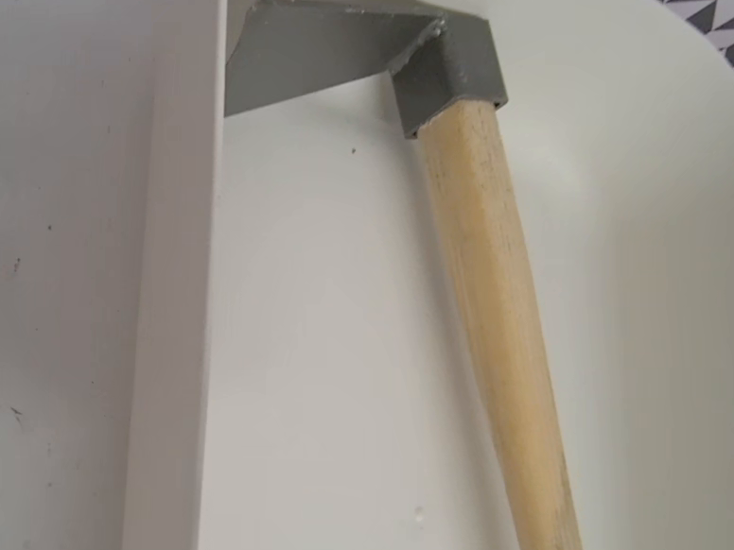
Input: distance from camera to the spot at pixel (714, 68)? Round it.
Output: 32 centimetres
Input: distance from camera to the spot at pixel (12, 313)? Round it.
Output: 18 centimetres
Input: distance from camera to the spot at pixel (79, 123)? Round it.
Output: 22 centimetres
